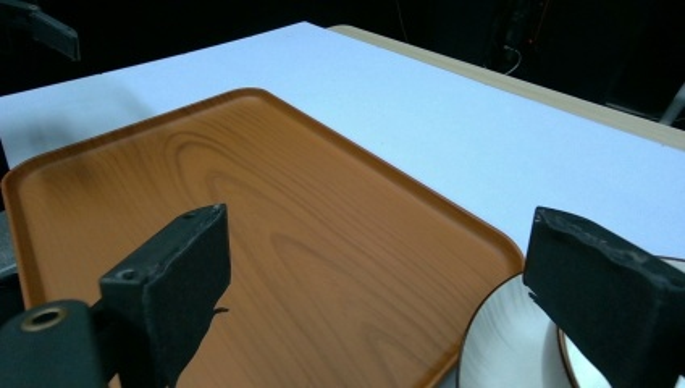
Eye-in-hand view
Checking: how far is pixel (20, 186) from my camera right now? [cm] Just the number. 32.1
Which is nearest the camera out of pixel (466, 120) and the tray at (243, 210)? tray at (243, 210)
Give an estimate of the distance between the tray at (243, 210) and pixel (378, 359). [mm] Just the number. 160
